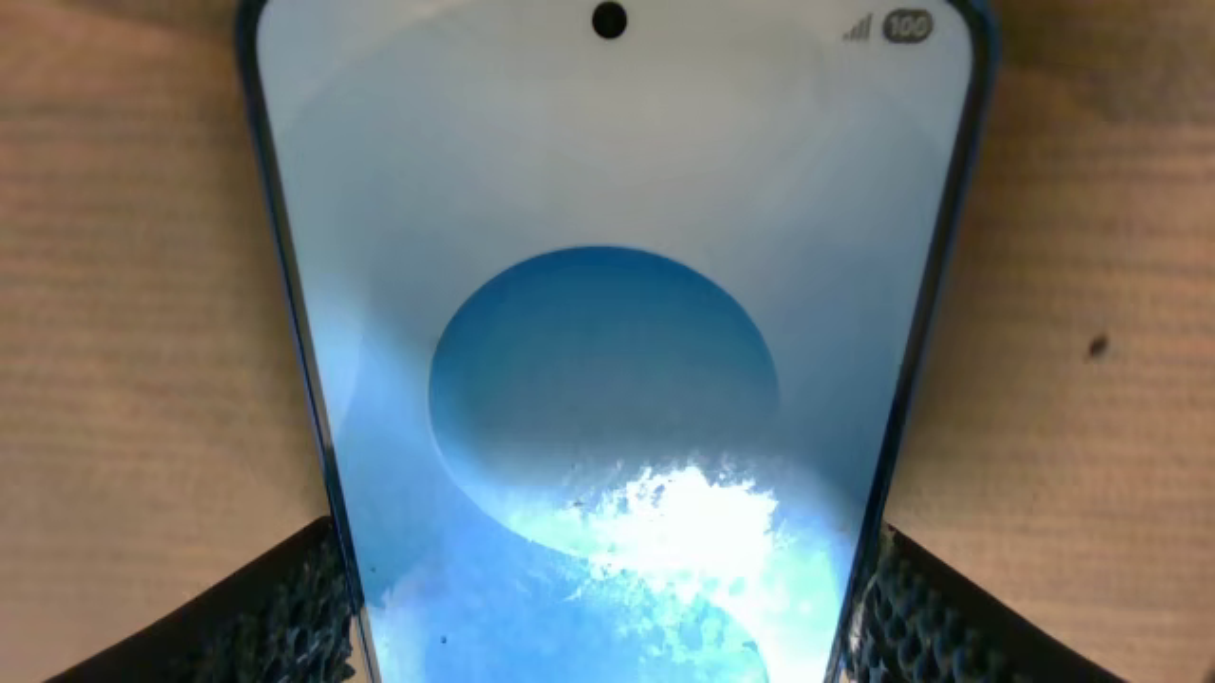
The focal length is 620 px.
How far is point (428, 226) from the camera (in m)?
0.072
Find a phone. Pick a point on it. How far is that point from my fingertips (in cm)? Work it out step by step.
Where the fingertips would meet: pixel (606, 560), depth ≈ 9.5 cm
Phone: pixel (614, 196), depth ≈ 7.0 cm
Ahead = object depth - fingertip depth = 7.0 - 9.5 = -2.5 cm
Right of the fingertips ≈ 0.1 cm
Down from the fingertips ≈ -5.0 cm
Distance = √(ahead² + right² + down²) = √((-2.5)² + 0.1² + (-5.0)²) = 5.6 cm
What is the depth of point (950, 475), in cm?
8.9
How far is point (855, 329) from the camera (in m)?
0.075
